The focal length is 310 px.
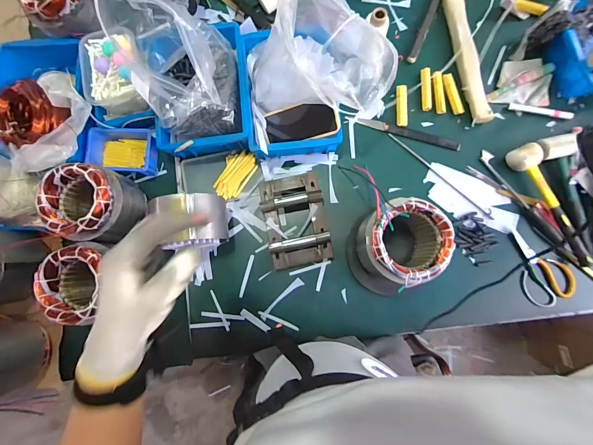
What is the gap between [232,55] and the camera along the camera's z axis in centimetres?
68.8

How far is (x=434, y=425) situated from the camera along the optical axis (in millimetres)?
293

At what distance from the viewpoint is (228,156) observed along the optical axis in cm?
74.9

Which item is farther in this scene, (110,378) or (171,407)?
(171,407)

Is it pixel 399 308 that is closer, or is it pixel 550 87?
pixel 399 308

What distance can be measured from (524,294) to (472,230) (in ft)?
0.60

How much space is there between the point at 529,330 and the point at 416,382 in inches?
59.66

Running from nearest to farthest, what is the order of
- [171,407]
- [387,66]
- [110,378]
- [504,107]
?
[110,378] < [387,66] < [504,107] < [171,407]

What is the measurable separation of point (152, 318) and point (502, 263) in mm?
722

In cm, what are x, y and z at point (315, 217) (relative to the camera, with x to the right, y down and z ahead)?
(4.2, -1.0, 70.6)

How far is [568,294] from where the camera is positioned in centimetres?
69.7

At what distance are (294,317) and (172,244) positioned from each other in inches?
12.23

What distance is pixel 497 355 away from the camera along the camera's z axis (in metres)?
1.43

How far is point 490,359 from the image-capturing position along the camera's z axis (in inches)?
56.45

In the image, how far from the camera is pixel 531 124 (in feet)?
2.49

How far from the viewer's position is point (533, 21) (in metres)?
0.76

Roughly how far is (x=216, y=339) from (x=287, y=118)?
52.3cm

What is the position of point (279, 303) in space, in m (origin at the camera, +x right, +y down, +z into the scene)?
(-0.040, 0.185, 0.717)

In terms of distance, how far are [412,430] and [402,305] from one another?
16.59 inches

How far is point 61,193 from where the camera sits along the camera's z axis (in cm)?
61.3

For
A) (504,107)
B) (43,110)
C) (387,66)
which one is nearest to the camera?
(387,66)

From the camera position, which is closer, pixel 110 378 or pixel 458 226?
pixel 110 378

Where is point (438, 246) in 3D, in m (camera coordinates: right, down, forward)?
(0.259, 0.043, 0.575)
